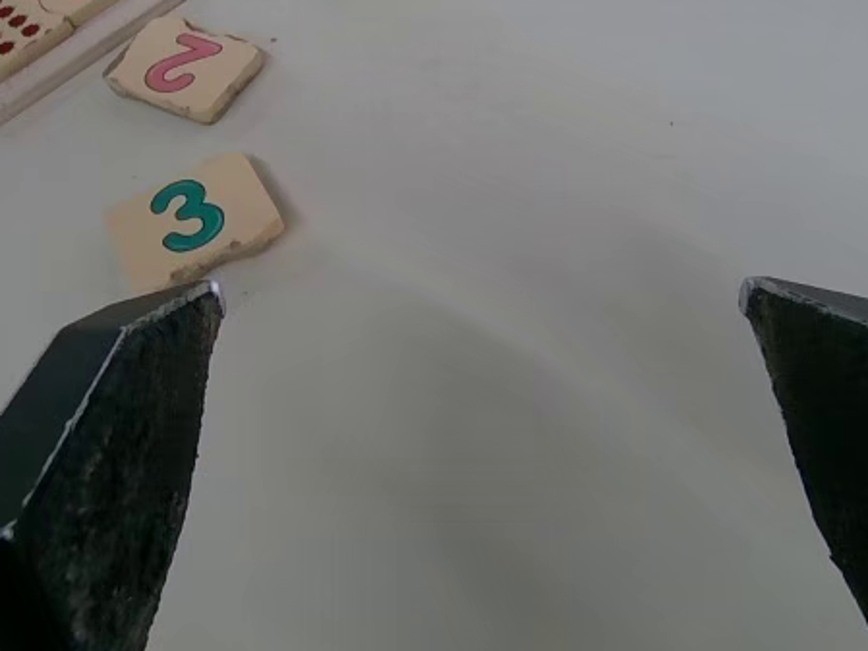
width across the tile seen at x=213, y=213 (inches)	1.4
